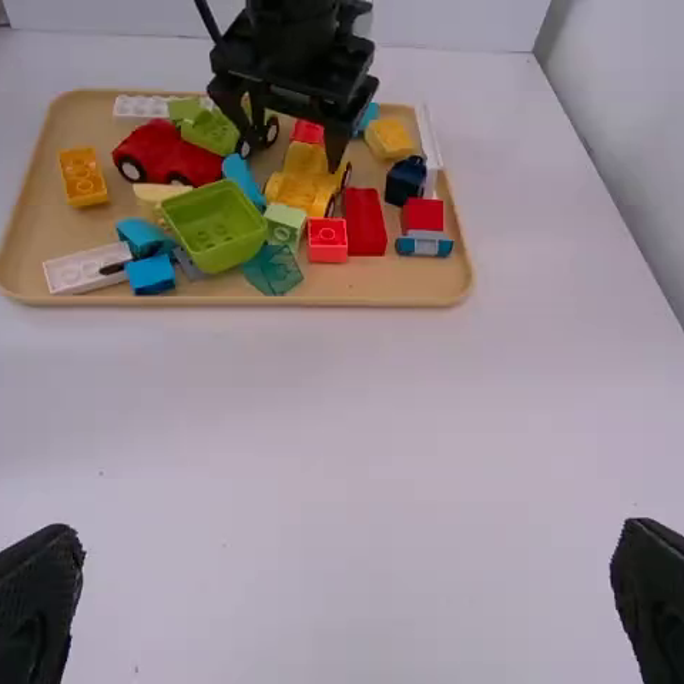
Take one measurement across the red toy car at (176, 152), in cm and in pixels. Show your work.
Actual size ≈ 8.7 cm
Edge pixels: (116, 148), (218, 155)
Apparent size = √((218 - 116)² + (155 - 148)²) = 102 px
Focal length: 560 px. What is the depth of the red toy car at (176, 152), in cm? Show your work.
Depth = focal length · actual size / apparent size = 560 · 8.7 / 102 = 47.8 cm
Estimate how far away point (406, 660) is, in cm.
31.8
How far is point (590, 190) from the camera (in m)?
0.58
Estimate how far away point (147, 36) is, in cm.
64.2
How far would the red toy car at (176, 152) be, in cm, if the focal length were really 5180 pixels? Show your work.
Depth = focal length · actual size / apparent size = 5180 · 8.7 / 102 = 441.8 cm
